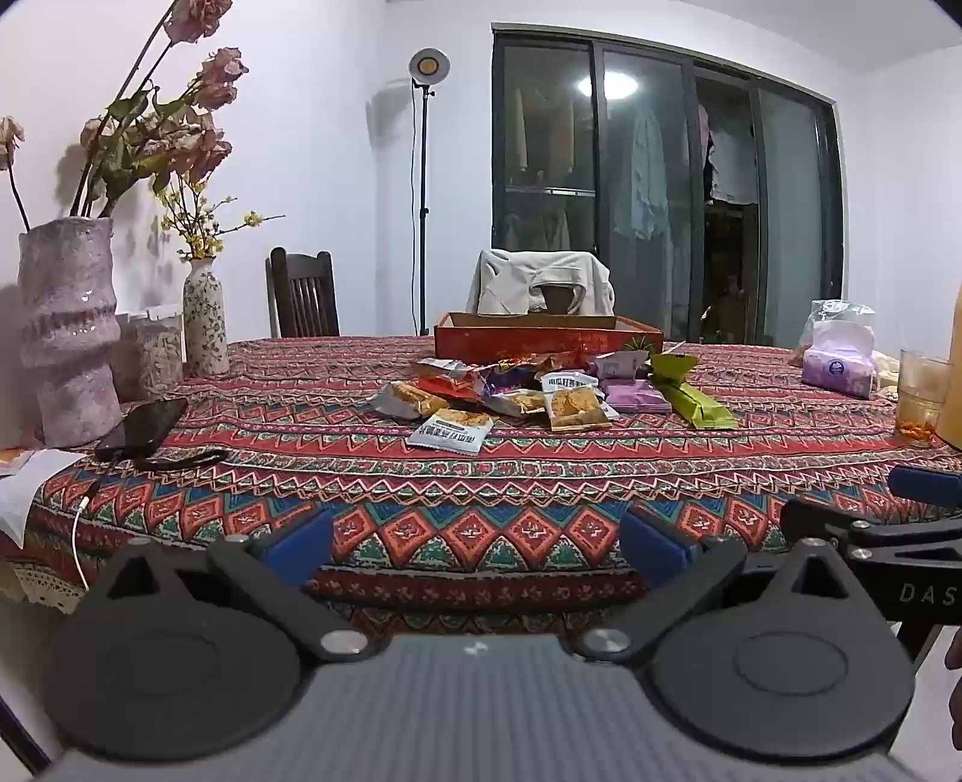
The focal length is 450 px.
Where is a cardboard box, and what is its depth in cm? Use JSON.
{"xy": [472, 337], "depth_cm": 59.4}
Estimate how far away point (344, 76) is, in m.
1.381
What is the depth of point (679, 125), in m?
2.127
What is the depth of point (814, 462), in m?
0.319
